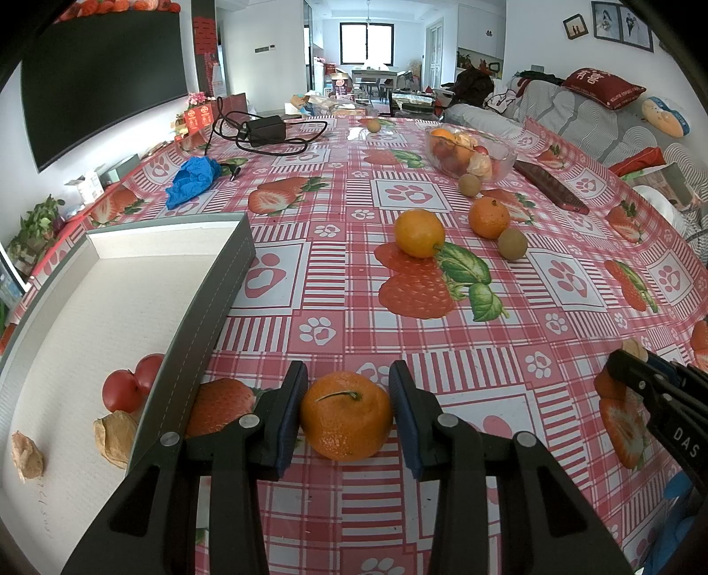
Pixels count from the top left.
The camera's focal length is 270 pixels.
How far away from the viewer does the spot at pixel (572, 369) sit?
4.7 in
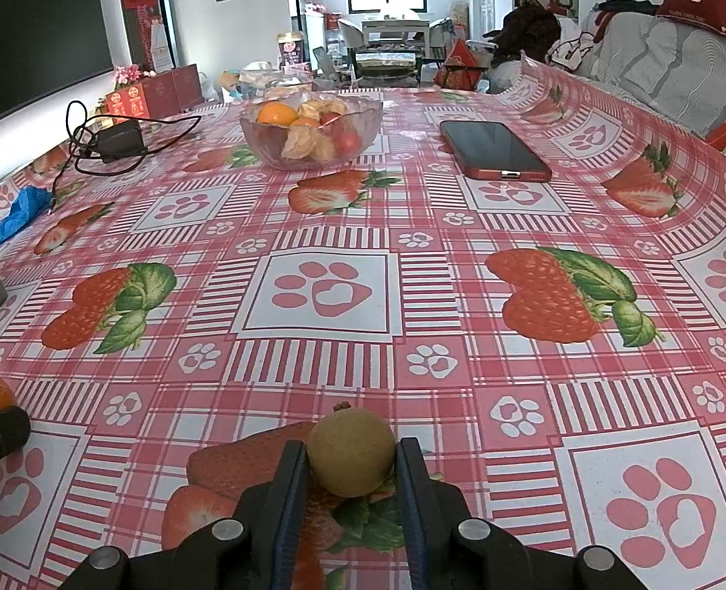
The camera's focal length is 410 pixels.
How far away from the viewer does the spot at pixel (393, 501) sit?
4.4 in
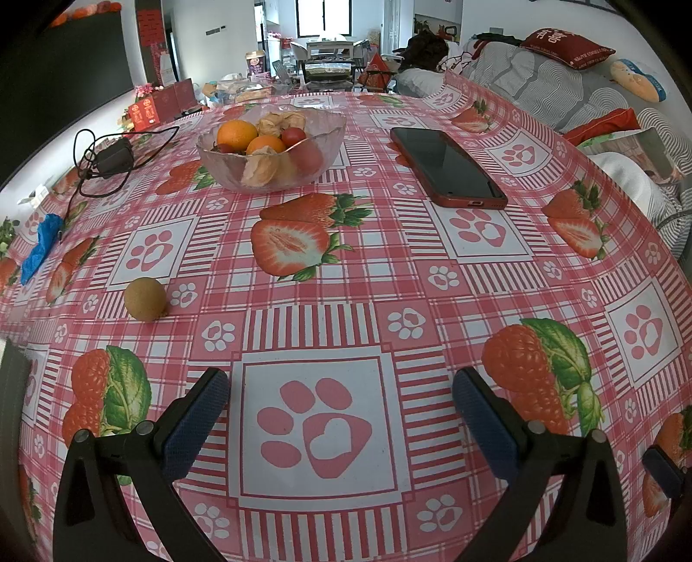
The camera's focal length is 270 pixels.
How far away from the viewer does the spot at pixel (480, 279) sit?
5.8 in
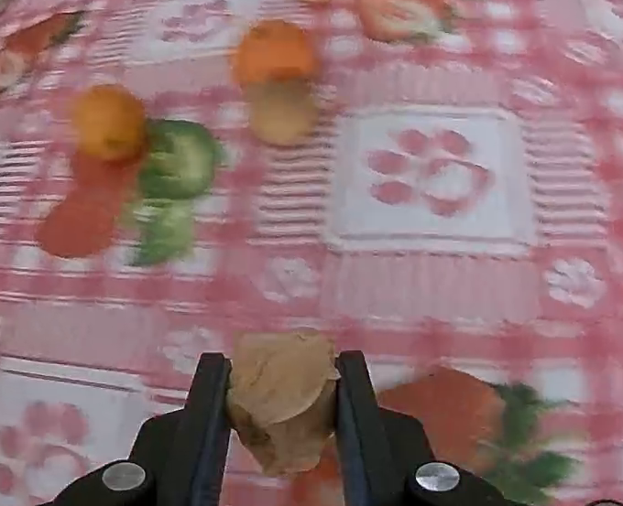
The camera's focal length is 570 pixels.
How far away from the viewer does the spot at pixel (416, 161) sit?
8.4 in
